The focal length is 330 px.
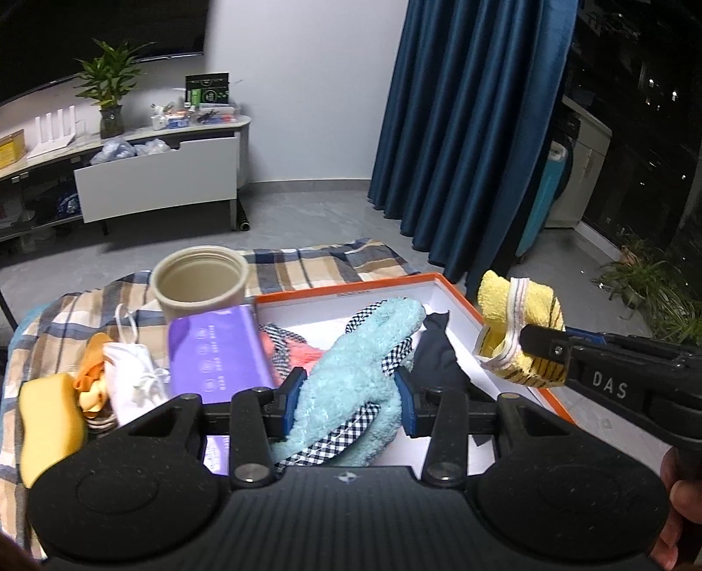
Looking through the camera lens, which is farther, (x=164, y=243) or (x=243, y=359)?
(x=164, y=243)

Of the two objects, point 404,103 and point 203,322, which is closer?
point 203,322

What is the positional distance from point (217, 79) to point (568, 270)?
6.782 ft

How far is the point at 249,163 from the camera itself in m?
1.536

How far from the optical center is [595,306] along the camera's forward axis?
52.79 inches

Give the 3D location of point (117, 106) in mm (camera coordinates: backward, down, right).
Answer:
(-870, -764, -930)

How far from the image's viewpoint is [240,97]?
50.41 inches

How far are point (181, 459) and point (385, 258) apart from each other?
0.450 meters

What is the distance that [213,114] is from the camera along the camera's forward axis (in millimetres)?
1084

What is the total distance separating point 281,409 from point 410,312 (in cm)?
10.4

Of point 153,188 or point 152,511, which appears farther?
point 153,188

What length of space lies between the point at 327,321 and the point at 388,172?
1381 millimetres

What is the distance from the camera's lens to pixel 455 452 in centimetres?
6.5

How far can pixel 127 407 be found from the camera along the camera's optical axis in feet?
0.631

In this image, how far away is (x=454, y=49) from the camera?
0.954 meters

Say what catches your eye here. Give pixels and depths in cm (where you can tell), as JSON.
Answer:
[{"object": "yellow sponge", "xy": [48, 422]}, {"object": "plaid blanket", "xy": [307, 264], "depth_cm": 47.2}, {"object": "dark cloth", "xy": [437, 356], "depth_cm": 30.4}, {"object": "orange scrunchie", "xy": [92, 374], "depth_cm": 22.9}, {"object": "pink cloth", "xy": [303, 352], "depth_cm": 26.5}, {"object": "beige cup", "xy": [200, 281], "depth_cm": 29.8}]

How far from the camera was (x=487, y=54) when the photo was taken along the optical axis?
2.707 ft

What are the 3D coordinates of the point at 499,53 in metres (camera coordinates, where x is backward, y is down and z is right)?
(-0.767, -0.814, 0.496)
